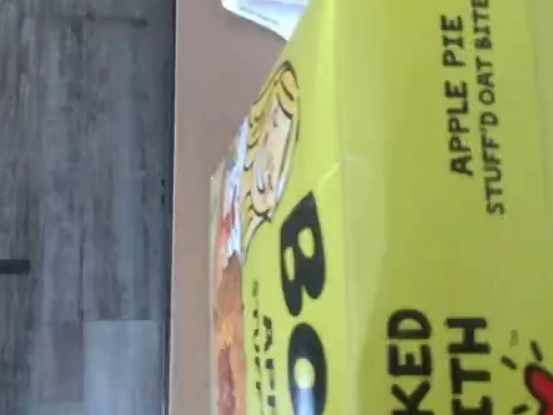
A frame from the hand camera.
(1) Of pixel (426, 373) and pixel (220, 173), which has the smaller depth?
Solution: pixel (426, 373)
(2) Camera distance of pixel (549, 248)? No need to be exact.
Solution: about 12 cm
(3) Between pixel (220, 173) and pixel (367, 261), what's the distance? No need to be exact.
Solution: about 14 cm
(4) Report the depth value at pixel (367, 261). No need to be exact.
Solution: about 12 cm
